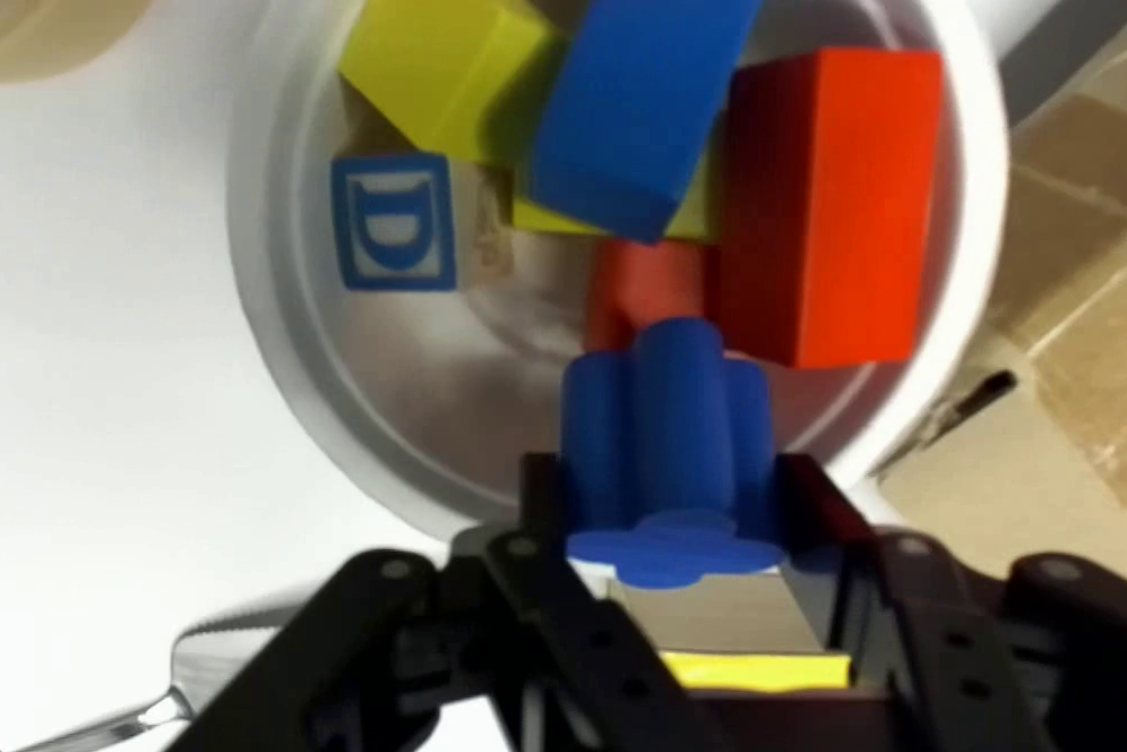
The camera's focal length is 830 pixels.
Prompt: Does the red block seen at (866, 210) fit in 2 centimetres of space side to side? Reply YES or NO.
Response: NO

Prompt: Please compare the bowl and the blue lobed block seen at (679, 436) and say which is nearer to the camera.
Response: the blue lobed block

Prompt: I need the length of the red block seen at (866, 210). Use cm.
Response: about 6.0 centimetres

Prompt: What is the depth value of the letter block seen at (394, 222), in cm?
Response: about 16.9 centimetres

